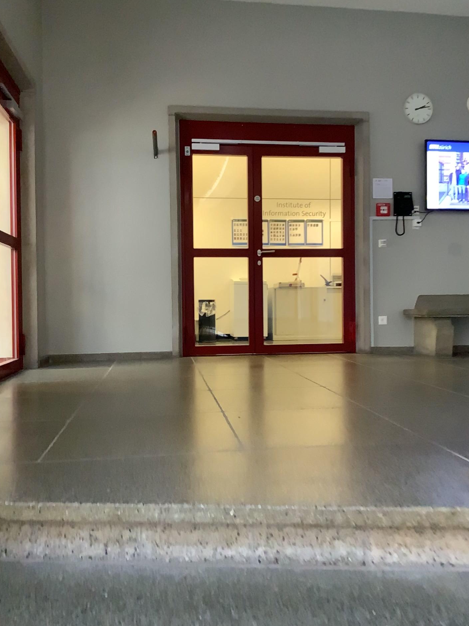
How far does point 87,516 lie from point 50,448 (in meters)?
0.51

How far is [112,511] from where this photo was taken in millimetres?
1484

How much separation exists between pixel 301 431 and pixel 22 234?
11.2ft

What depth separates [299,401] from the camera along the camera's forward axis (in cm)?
280

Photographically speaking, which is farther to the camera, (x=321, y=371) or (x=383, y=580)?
(x=321, y=371)

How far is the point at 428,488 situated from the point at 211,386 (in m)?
1.89

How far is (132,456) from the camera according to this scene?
6.04ft

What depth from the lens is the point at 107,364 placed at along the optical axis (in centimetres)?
449

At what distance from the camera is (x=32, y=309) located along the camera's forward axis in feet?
15.6

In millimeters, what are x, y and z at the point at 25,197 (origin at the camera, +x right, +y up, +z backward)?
(-1845, 1021, -4672)

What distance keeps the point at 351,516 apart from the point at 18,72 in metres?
4.43

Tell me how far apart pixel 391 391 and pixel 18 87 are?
3.81 metres

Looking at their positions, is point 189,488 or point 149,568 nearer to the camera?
point 149,568

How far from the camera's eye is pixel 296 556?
1.43 metres

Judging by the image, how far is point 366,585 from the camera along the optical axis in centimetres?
132

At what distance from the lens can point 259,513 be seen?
1.45 metres

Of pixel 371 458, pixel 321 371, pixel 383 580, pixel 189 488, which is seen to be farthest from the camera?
pixel 321 371

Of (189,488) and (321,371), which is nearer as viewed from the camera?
(189,488)

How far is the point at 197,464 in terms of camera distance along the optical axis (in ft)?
5.76

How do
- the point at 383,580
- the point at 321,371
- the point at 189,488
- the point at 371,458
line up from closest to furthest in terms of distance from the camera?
the point at 383,580
the point at 189,488
the point at 371,458
the point at 321,371

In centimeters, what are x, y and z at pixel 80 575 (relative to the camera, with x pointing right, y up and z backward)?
(-40, -67, -137)

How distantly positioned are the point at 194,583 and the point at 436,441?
1.07 meters

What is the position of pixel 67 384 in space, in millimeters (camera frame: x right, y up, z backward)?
(-1104, -470, -3523)
